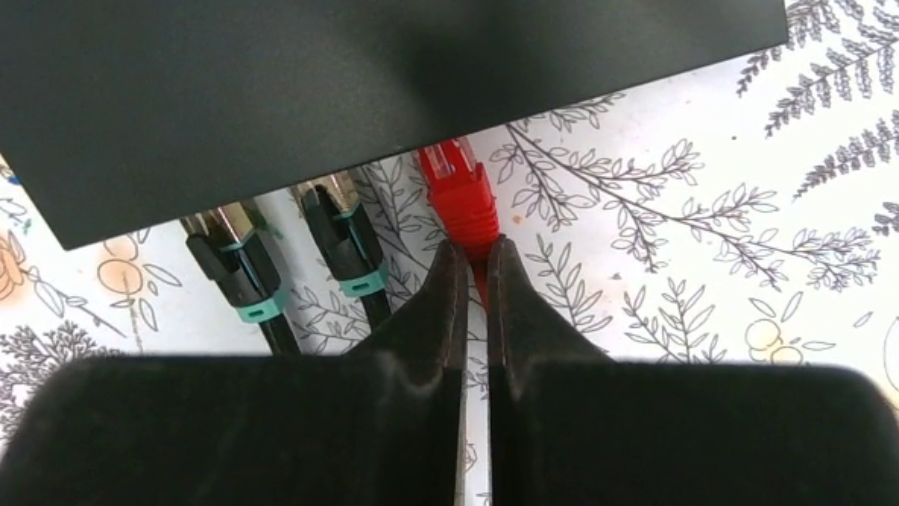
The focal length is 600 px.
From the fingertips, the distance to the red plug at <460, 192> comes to 2.1cm.
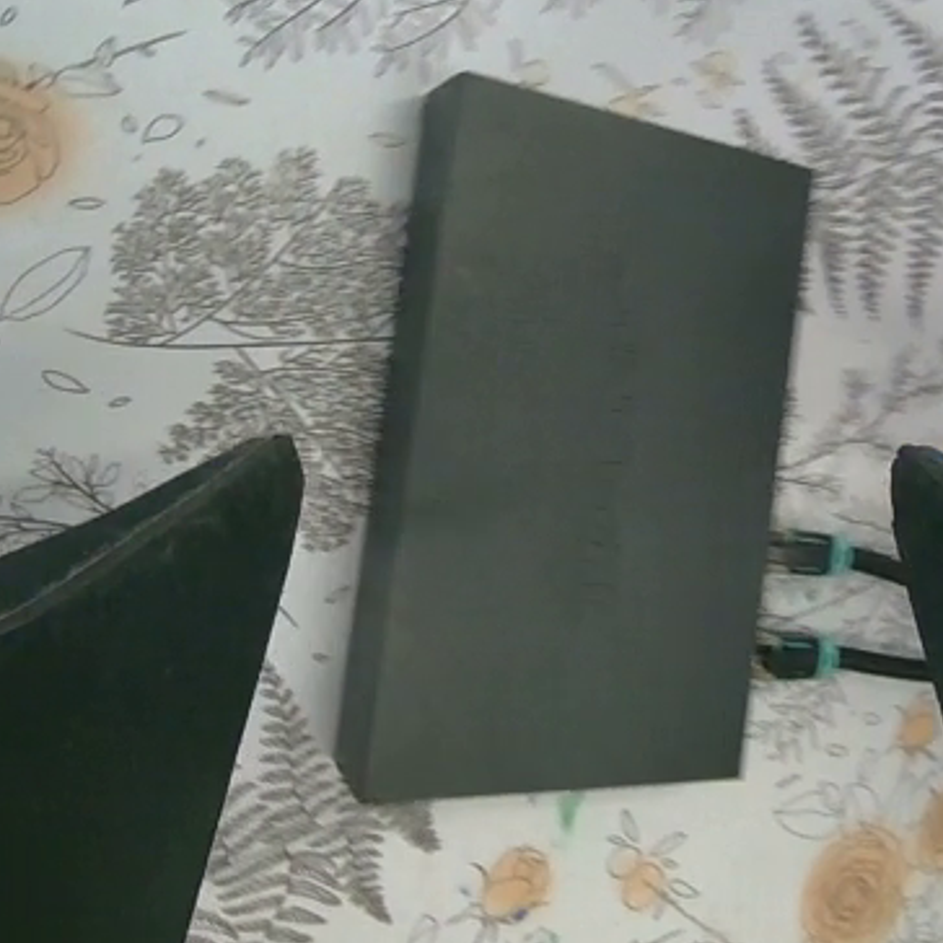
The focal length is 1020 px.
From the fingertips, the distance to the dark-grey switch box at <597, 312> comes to 9.1cm.
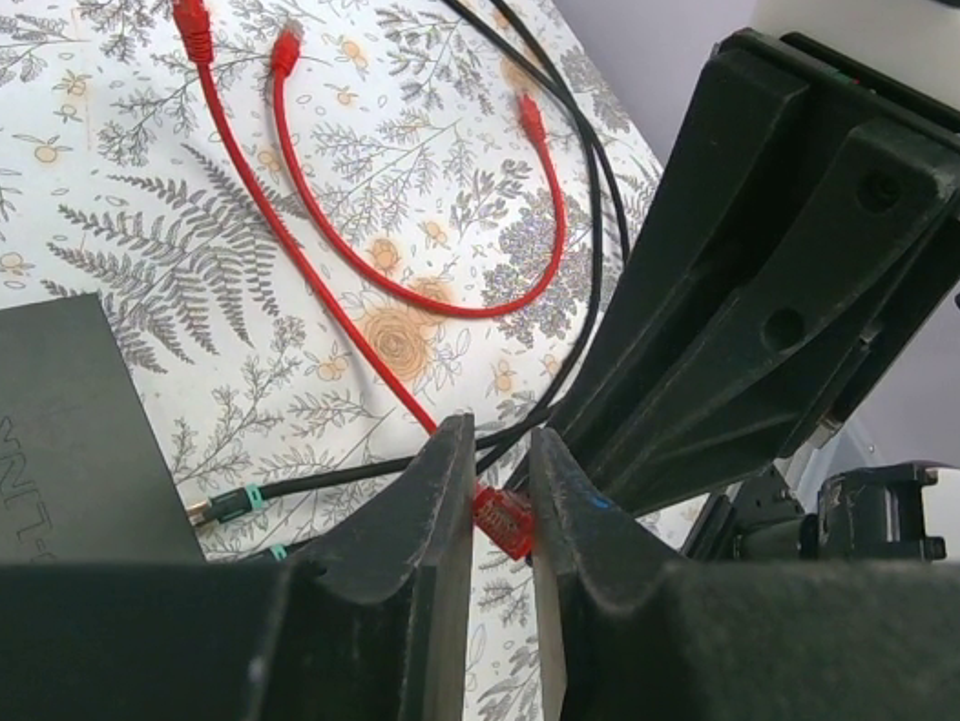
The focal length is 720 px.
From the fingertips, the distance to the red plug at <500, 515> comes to 2.6cm.
